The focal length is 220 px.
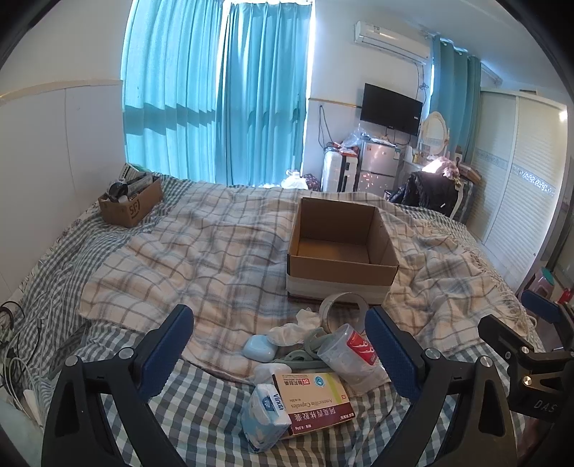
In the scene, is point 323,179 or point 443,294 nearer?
point 443,294

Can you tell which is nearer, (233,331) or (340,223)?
(233,331)

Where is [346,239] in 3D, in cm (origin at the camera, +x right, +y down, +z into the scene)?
(17.2, -1.9, 54.6)

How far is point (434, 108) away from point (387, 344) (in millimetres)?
2905

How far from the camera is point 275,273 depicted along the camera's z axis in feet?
1.498

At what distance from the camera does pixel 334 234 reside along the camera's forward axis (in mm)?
545

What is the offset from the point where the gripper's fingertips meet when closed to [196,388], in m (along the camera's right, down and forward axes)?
(-0.094, 0.128, 0.072)

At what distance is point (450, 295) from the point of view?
324mm

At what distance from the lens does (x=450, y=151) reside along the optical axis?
6.261 feet

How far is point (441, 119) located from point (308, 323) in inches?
111.61

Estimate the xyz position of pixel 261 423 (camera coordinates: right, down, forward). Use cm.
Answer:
(-1.5, 15.6, 14.9)

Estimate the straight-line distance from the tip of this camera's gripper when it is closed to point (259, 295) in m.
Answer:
0.283

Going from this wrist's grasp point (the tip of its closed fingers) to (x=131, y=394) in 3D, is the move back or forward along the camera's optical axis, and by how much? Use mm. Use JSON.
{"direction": "back", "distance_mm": 88}

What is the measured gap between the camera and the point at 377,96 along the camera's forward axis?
68.84 inches

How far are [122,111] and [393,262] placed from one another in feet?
3.604

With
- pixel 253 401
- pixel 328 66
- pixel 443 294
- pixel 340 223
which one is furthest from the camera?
pixel 328 66

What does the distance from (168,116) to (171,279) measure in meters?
1.226

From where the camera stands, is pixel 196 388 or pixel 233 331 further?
pixel 233 331

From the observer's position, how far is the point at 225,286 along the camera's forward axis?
1.362 ft

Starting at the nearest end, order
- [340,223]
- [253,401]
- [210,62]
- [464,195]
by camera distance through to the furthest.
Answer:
[253,401]
[340,223]
[210,62]
[464,195]

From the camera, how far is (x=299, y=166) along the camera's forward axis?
238.4 centimetres

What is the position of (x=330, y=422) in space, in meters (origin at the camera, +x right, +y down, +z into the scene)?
(0.057, 0.191, 0.179)

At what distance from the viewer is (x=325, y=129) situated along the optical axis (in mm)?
2102

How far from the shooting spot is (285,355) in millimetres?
303

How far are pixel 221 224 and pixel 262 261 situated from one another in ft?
0.546

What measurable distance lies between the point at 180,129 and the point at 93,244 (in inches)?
48.86

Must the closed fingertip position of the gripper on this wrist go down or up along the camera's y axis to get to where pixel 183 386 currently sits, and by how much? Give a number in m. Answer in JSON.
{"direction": "down", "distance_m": 0.123}
